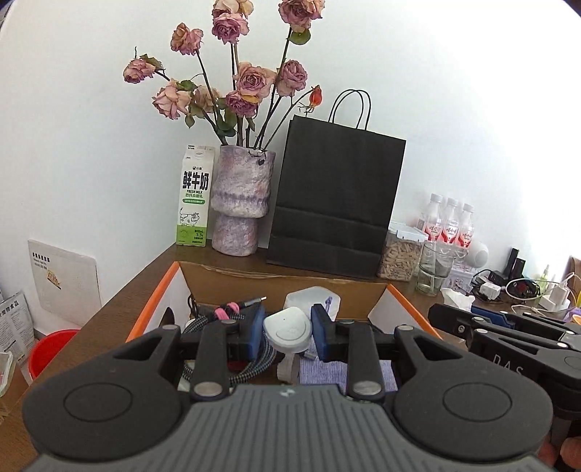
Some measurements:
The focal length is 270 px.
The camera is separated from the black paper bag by 0.56m.
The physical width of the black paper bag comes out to 0.25m.
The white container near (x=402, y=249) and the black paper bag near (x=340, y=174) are 0.23m apart.
